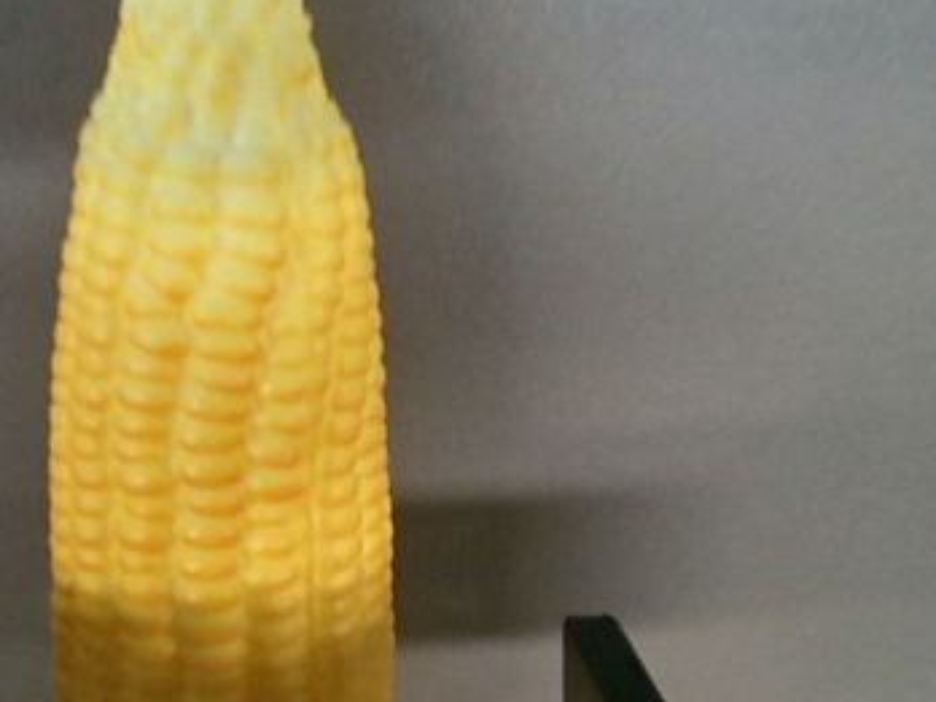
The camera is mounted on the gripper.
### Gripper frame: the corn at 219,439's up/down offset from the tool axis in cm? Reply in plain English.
Just 4.1 cm up.

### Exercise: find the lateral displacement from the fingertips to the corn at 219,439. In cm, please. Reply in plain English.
I'd say 0.3 cm left.

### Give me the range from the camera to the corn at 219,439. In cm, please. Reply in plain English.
The camera is 12.6 cm from the corn at 219,439.

